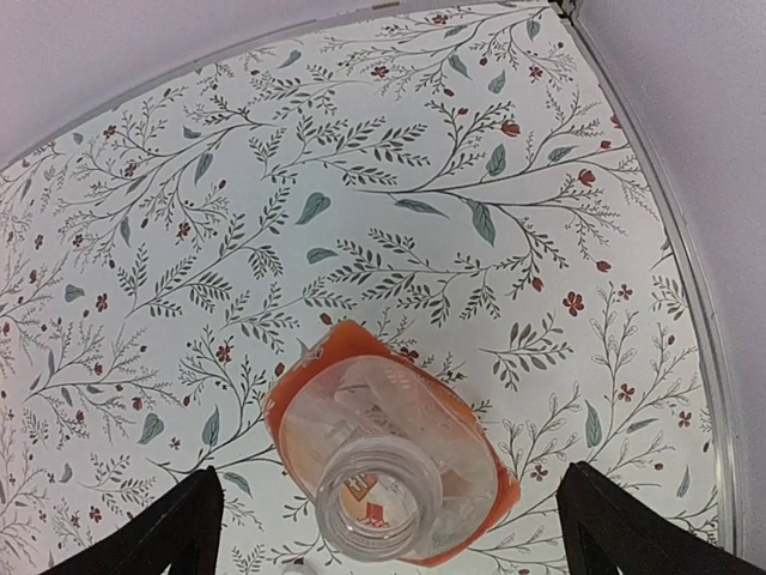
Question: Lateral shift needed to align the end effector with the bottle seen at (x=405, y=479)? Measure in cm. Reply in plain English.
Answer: Estimate: 0.5 centimeters right.

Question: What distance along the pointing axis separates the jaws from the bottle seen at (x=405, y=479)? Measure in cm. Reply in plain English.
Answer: 1.7 centimeters in the pointing direction.

